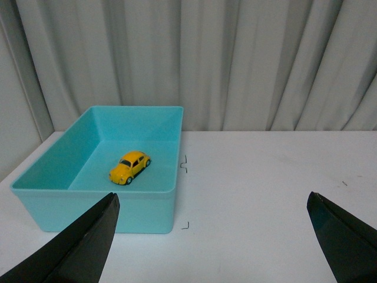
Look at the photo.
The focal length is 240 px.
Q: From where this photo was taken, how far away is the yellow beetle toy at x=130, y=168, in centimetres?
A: 46.8 cm.
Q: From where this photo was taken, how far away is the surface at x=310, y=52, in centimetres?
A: 54.1 cm.
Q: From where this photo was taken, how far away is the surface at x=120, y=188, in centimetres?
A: 47.2 cm.
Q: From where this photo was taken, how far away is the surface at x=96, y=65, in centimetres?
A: 54.0 cm.
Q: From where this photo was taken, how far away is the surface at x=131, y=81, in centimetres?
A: 57.2 cm.
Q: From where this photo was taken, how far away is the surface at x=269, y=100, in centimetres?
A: 60.4 cm.
